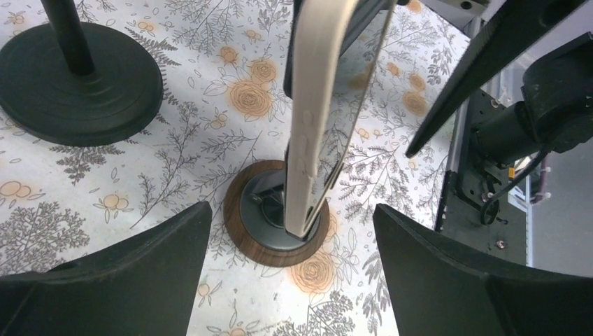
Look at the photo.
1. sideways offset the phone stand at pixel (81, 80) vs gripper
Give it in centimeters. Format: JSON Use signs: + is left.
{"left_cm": 16.2}
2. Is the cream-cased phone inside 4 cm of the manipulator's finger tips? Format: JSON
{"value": false}
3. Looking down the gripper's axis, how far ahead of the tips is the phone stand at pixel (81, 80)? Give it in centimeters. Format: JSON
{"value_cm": 11.6}
